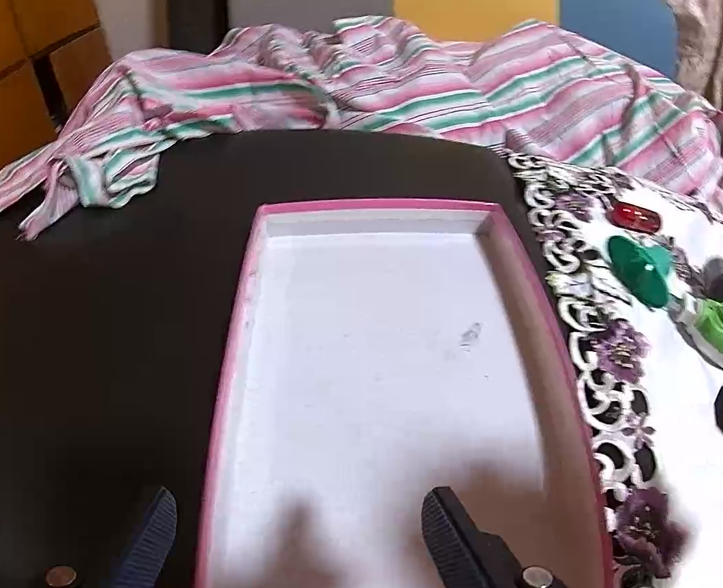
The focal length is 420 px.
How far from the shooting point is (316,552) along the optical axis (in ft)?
0.562

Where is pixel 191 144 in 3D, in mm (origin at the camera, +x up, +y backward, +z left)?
(201, -485, 208)

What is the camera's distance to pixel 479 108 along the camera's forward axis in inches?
24.69

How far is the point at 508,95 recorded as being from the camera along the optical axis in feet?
2.143

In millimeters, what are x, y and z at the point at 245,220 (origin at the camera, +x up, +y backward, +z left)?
(68, -361, 101)

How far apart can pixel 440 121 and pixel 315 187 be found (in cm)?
32.0

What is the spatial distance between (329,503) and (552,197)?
370mm

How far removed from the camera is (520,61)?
2.172 ft

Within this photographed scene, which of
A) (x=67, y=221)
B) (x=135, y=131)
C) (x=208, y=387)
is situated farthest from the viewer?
(x=135, y=131)

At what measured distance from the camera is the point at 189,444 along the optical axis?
214mm

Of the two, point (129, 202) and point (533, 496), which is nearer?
point (533, 496)

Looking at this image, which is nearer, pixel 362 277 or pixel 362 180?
pixel 362 277

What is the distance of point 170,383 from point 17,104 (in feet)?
3.248

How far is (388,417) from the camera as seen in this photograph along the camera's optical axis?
0.225 m

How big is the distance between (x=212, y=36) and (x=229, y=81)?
20.56 inches

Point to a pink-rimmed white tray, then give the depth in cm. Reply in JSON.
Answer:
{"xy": [499, 222], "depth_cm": 31.5}

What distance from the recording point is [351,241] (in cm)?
33.1

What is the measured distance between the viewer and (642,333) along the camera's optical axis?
28.1 cm
